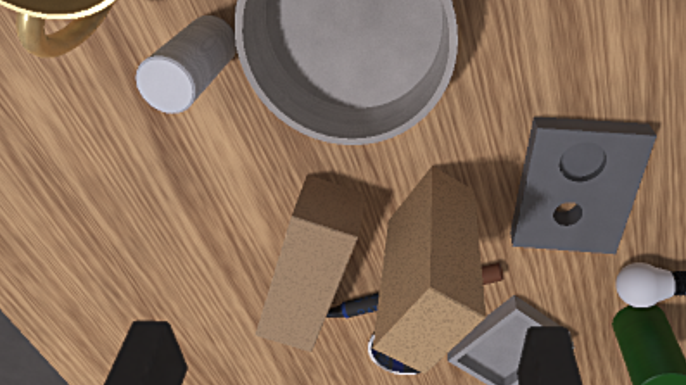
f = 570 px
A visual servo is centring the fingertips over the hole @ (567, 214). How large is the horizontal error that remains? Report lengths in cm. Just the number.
15.6
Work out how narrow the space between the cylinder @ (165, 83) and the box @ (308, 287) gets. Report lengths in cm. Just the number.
8.4
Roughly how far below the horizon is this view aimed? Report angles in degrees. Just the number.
57
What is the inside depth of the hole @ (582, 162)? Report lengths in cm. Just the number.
0.6
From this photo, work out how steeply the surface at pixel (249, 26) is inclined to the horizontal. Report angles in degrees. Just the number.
85
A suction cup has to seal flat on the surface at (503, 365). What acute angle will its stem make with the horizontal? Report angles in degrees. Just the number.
89
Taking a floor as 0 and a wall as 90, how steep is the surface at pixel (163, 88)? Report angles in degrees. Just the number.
0
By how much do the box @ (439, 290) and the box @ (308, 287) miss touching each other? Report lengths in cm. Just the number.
2.0
